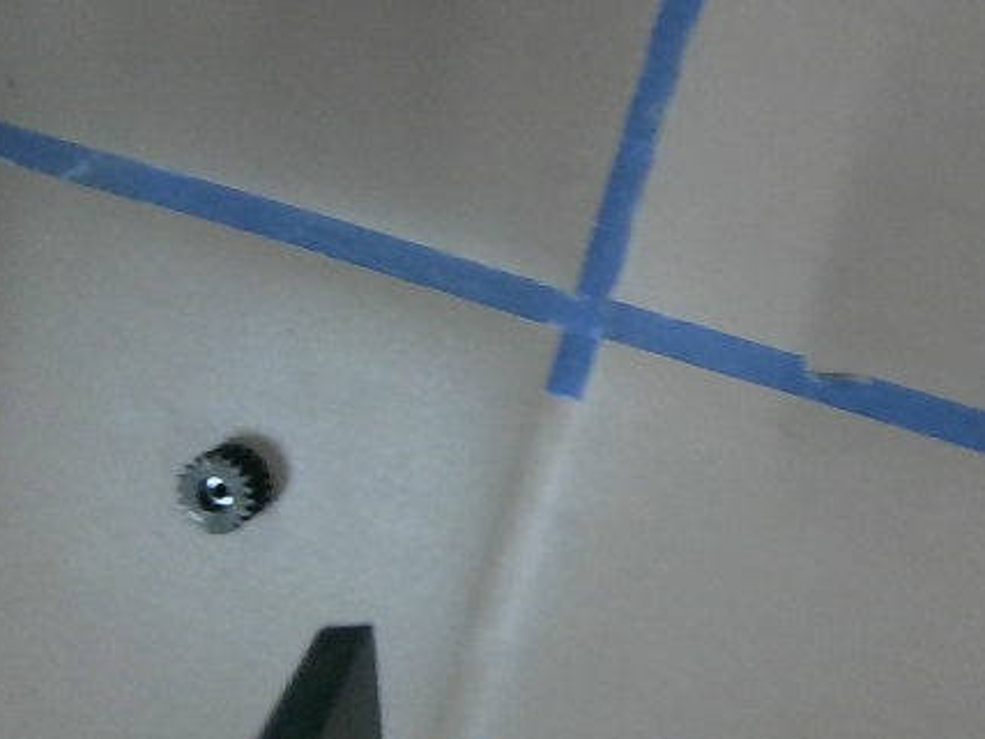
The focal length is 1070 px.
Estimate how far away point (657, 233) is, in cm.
26.3
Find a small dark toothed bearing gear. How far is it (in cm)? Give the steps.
Pixel: (226, 486)
Endpoints: (207, 454), (244, 520)
Size in pixels = sqrt((244 - 207)^2 + (520 - 454)^2) = 76 px
True size: about 2.0 cm
Depth = focal length * true size / size in pixels = 1070 * 2.0 / 76 = 28.2 cm
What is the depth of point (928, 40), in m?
0.250
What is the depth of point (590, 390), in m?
0.270
